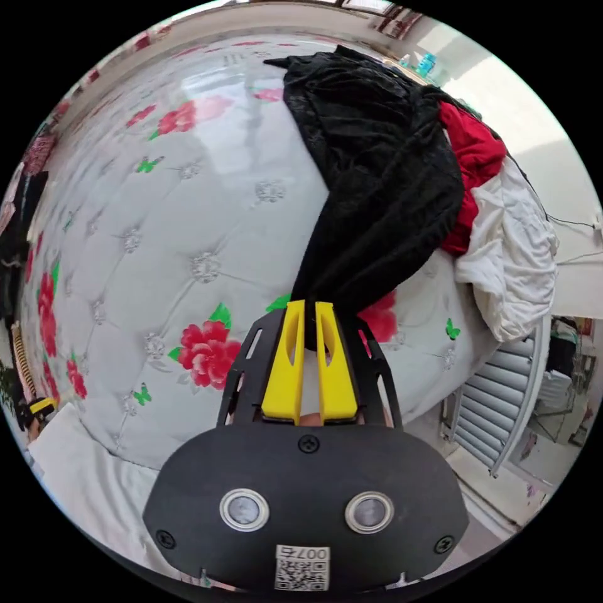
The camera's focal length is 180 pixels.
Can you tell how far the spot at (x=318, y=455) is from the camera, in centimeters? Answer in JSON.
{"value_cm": 4.0}
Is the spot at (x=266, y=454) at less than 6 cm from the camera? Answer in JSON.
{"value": true}
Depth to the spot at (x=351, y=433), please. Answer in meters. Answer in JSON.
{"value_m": 0.045}
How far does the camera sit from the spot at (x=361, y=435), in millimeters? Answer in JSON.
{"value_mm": 44}
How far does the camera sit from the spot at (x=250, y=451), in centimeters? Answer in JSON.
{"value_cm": 4.1}
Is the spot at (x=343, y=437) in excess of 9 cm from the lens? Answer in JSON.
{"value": false}
